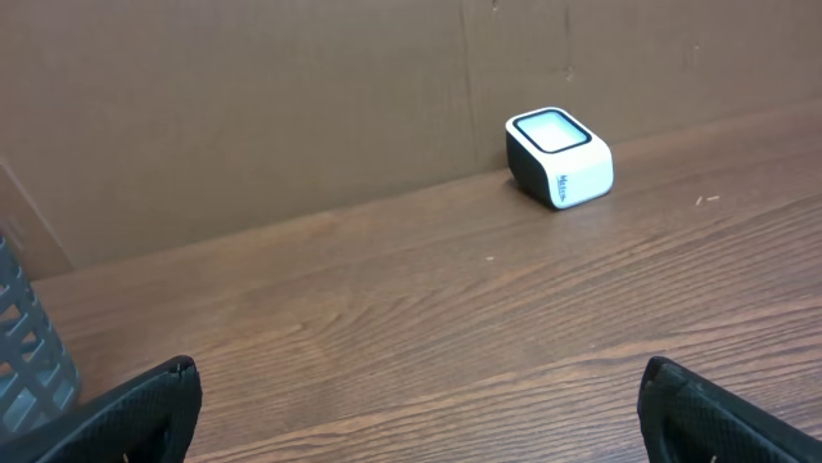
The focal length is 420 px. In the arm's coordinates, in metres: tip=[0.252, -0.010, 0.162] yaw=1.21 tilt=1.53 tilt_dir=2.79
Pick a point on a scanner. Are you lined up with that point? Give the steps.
Scanner: pixel (558, 157)
Spot straight below the gripper: below the image
Gap right in the image ~ 0.152 m
Gap up in the image ~ 0.395 m
Image right, in the arm's axes = (cos(yaw), sin(yaw)) = (cos(1.21), sin(1.21)) = (0.353, 0.936)
Image up, in the arm's axes = (-sin(yaw), cos(yaw)) = (-0.936, 0.353)
Move = gap right * image right + gap up * image up = 0.152 * (0.353, 0.936) + 0.395 * (-0.936, 0.353) = (-0.316, 0.282) m
Target = tip + move = (0.252, -0.010) + (-0.316, 0.282) = (-0.064, 0.272) m
Length of the move = sqrt((-0.316)**2 + 0.282**2) = 0.424 m
Lined up (within 0.02 m)? 0.424 >= 0.02, so no
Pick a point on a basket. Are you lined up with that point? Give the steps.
Basket: pixel (26, 354)
Spot straight below the gripper: below the image
Gap right in the image ~ -0.263 m
Gap up in the image ~ 0.128 m
Image right, in the arm's axes = (cos(yaw), sin(yaw)) = (cos(1.21), sin(1.21)) = (0.353, 0.936)
Image up, in the arm's axes = (-sin(yaw), cos(yaw)) = (-0.936, 0.353)
Move = gap right * image right + gap up * image up = -0.263 * (0.353, 0.936) + 0.128 * (-0.936, 0.353) = (-0.213, -0.201) m
Target = tip + move = (0.252, -0.010) + (-0.213, -0.201) = (0.039, -0.211) m
Length of the move = sqrt((-0.213)**2 + (-0.201)**2) = 0.293 m
Lined up (within 0.02 m)? 0.293 >= 0.02, so no
